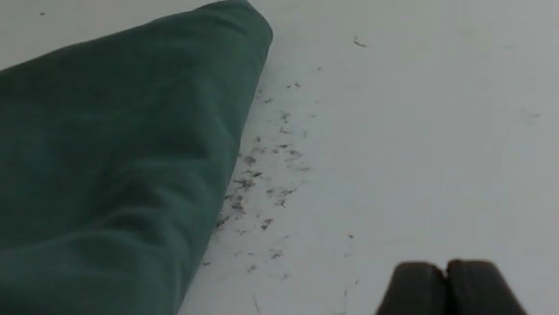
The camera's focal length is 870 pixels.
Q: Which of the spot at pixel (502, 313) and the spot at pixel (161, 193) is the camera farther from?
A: The spot at pixel (161, 193)
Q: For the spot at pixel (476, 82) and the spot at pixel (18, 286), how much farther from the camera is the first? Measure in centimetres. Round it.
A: 11 centimetres
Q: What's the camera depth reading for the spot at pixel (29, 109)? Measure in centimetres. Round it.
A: 43 centimetres
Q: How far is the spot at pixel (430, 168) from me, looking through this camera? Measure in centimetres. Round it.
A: 37 centimetres
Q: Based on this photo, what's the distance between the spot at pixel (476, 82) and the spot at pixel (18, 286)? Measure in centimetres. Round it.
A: 23 centimetres
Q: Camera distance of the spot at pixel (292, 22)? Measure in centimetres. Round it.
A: 50 centimetres
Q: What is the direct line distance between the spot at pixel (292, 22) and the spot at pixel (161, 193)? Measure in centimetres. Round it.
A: 19 centimetres
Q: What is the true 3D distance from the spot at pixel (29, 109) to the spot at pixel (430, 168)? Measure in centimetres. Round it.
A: 19 centimetres
